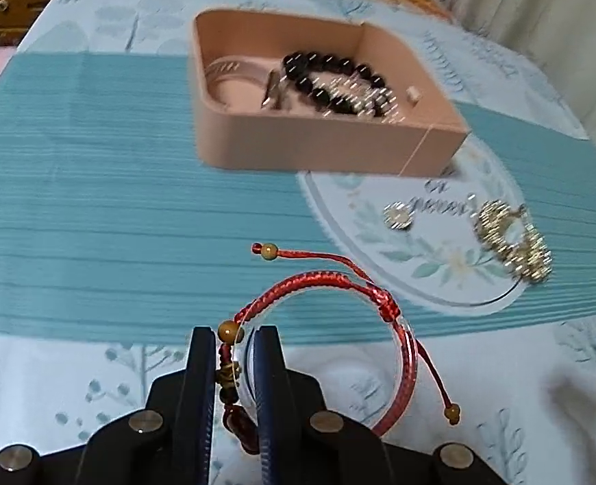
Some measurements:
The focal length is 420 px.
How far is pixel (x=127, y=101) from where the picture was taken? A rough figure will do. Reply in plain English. Approximately 26 centimetres.
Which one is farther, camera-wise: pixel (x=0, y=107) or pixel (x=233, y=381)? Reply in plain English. Pixel (x=0, y=107) is more distant.
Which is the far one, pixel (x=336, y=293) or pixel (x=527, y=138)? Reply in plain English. Pixel (x=527, y=138) is further away.
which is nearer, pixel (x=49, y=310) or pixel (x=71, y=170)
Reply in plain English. Should be pixel (x=49, y=310).
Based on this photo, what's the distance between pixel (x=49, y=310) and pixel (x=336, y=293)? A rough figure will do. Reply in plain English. Around 15 centimetres, point to point.
